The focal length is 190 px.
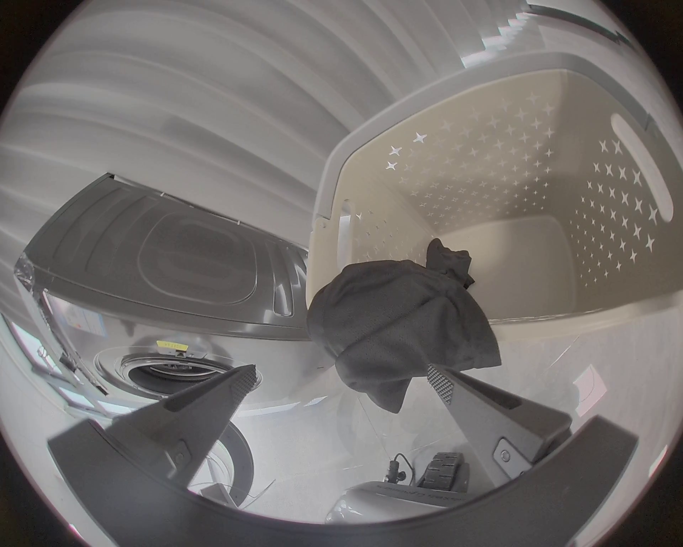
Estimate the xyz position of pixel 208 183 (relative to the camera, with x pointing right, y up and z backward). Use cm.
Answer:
(-39.8, 26.7, -44.6)

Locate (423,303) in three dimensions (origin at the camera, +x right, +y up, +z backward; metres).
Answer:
(0.060, -0.023, -0.129)

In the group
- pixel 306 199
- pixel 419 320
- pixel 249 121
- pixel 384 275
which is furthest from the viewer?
pixel 306 199

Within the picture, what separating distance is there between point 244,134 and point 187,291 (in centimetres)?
43.9

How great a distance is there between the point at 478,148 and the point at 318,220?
251mm

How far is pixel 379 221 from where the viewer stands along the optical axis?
300mm

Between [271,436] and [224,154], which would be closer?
[224,154]

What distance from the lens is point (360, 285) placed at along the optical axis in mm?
154

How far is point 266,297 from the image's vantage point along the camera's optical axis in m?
0.390

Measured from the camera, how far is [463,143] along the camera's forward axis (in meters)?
0.194

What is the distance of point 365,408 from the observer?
470 millimetres

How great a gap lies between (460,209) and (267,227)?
1.839 ft

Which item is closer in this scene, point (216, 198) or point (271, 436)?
point (216, 198)

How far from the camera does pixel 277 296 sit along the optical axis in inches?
16.27

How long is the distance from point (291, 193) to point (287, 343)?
502 millimetres

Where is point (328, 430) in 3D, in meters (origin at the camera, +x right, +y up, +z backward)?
(-0.048, -0.562, -0.537)

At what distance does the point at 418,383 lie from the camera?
39.4 centimetres

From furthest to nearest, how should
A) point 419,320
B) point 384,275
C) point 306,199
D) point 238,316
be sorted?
1. point 306,199
2. point 238,316
3. point 384,275
4. point 419,320

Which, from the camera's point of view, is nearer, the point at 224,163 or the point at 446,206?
the point at 446,206

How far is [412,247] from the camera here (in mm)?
380

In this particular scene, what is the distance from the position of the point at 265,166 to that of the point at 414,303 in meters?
0.574

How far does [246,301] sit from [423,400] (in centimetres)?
46.3

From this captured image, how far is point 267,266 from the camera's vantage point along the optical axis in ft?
1.545
